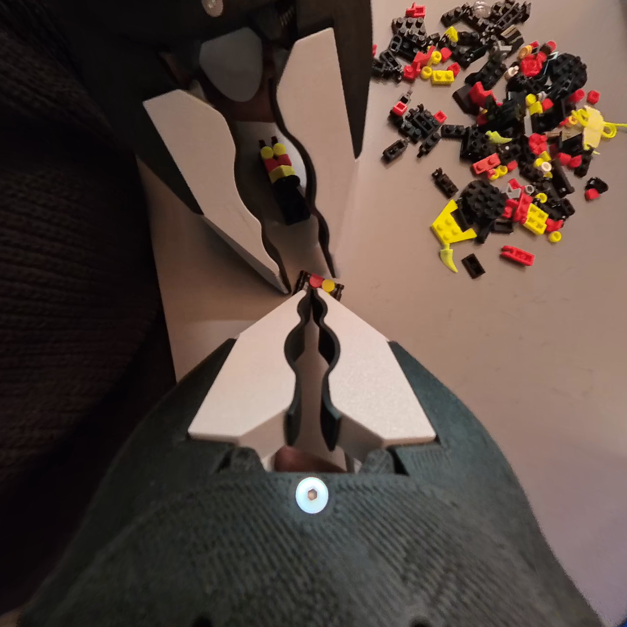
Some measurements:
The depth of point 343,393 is 75mm.
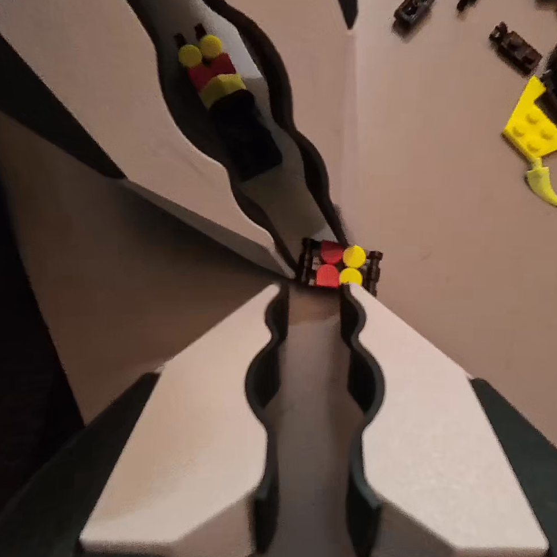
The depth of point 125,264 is 166mm.
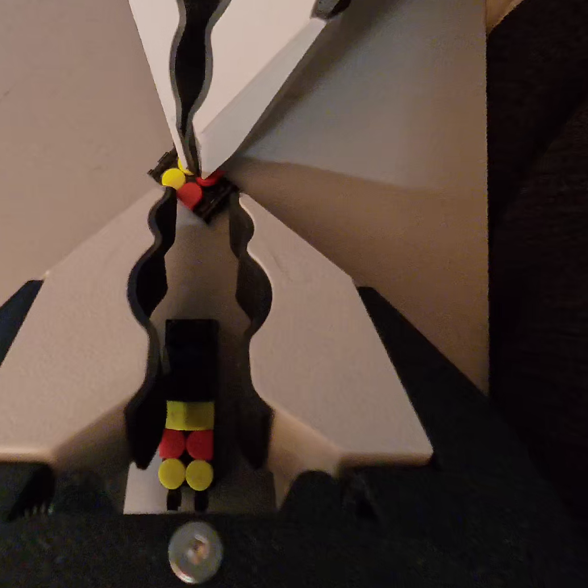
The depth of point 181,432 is 136mm.
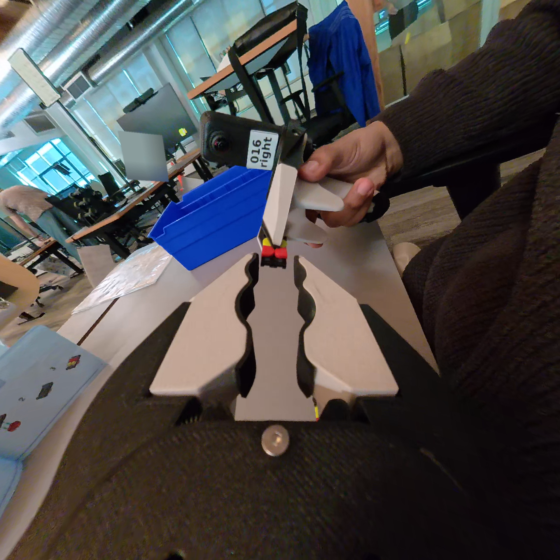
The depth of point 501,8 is 2946mm.
